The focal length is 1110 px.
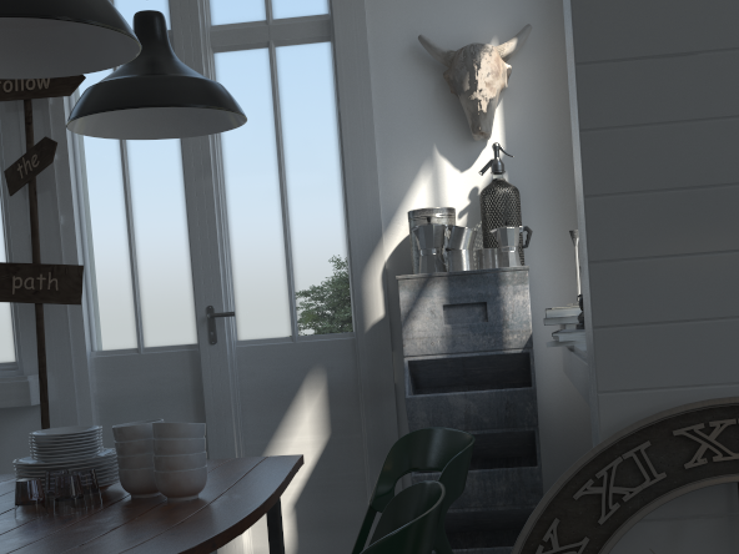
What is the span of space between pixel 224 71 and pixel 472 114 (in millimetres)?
1165

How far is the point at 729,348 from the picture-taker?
2453mm

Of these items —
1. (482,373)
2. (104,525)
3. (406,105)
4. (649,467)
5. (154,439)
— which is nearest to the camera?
(649,467)

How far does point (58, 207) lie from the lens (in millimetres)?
5113

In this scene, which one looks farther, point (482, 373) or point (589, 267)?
point (482, 373)

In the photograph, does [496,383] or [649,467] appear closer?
[649,467]

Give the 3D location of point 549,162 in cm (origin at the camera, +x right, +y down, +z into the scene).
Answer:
(79, -49, 485)

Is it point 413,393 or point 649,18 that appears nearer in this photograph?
point 649,18

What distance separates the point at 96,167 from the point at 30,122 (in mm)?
343

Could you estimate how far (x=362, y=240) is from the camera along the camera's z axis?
4927 millimetres

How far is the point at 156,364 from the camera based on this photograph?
510cm

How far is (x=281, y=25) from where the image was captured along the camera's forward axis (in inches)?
199

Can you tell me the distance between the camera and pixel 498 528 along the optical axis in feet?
14.4

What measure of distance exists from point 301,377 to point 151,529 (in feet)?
8.16

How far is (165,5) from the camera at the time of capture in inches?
203

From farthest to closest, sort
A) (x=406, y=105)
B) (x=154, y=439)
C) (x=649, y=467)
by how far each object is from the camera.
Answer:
(x=406, y=105) → (x=154, y=439) → (x=649, y=467)

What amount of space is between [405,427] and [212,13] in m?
2.05

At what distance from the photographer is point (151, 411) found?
510 cm

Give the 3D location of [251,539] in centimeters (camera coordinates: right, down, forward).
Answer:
(-54, 120, 502)

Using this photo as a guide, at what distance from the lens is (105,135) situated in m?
4.37

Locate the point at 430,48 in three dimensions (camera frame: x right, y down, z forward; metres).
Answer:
(0.26, -0.98, 4.84)

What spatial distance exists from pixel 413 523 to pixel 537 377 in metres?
2.87

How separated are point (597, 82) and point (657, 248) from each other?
0.40 metres
